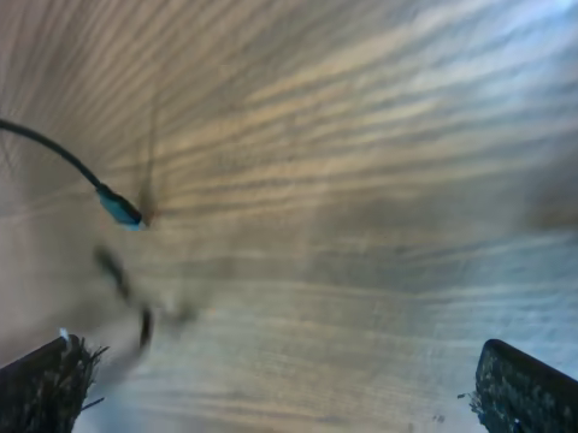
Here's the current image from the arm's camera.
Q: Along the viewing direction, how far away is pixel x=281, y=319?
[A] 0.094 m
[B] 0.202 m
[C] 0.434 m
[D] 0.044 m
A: [B]
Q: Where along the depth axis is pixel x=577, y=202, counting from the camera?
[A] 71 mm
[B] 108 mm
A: [B]
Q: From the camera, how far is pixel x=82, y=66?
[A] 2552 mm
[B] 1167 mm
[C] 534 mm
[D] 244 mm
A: [D]
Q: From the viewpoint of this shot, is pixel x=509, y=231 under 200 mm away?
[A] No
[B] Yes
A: [B]
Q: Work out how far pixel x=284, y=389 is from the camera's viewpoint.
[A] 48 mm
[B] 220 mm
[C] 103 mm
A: [B]
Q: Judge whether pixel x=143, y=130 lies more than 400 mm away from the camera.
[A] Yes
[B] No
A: [B]
